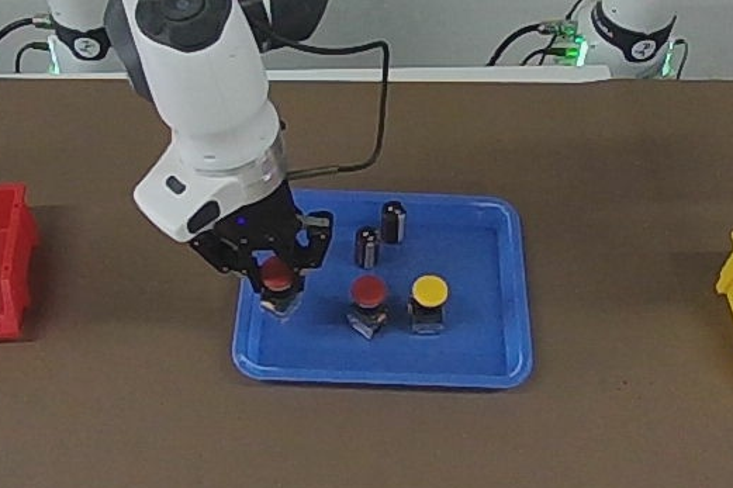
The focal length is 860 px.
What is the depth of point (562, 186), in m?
1.137
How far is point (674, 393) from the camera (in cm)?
96.5
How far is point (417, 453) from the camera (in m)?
0.919
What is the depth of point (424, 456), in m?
0.918
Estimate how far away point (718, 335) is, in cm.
100.5
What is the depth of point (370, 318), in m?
0.984
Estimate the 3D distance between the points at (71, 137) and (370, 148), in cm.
40.7
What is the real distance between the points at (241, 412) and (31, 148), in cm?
49.3
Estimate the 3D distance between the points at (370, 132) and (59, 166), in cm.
41.7
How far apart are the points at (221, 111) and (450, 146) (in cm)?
58.6
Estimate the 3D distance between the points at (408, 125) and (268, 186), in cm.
51.9
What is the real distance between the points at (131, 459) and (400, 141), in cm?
54.2
